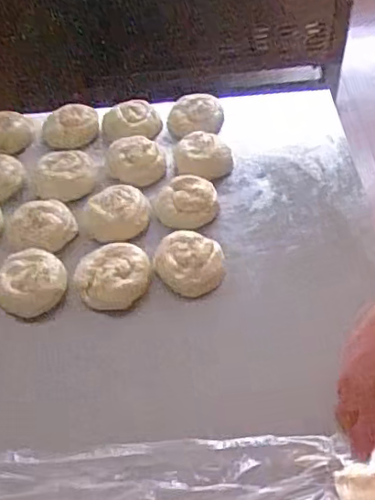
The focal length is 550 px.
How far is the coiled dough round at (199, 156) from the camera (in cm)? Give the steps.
Opposite edges: (172, 155), (232, 155)
Actual size ≈ 8.9 cm
Size in the image = 232 − 172 = 60 px
Depth = focal length × actual size ÷ size in the image = 550 × 8.9 ÷ 60 = 81.6 cm
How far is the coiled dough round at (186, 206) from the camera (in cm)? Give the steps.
Opposite edges: (152, 204), (219, 204)
Actual size ≈ 9.2 cm
Size in the image = 219 − 152 = 67 px
Depth = focal length × actual size ÷ size in the image = 550 × 9.2 ÷ 67 = 75.5 cm
